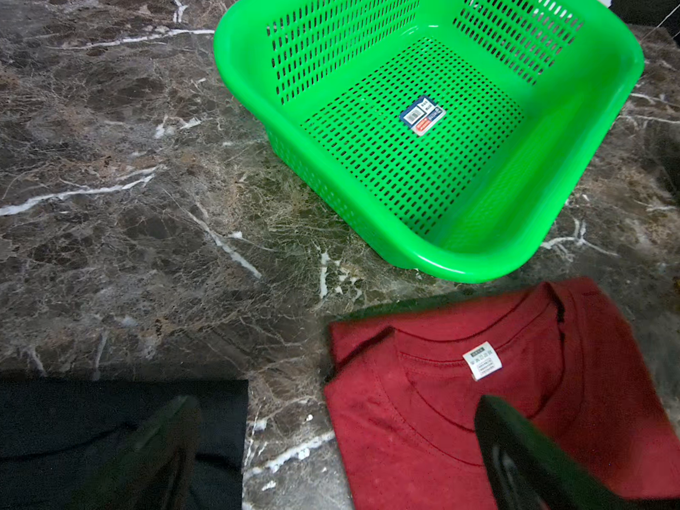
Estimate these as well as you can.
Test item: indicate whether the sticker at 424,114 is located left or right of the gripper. I'd say right.
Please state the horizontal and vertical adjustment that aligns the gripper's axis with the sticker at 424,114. Shift 102 mm right and 68 mm up.
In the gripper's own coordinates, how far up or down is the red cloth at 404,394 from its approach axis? Go 96 mm down.
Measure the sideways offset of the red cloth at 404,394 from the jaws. It comes to 49 mm right.
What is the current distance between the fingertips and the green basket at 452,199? About 255 mm.
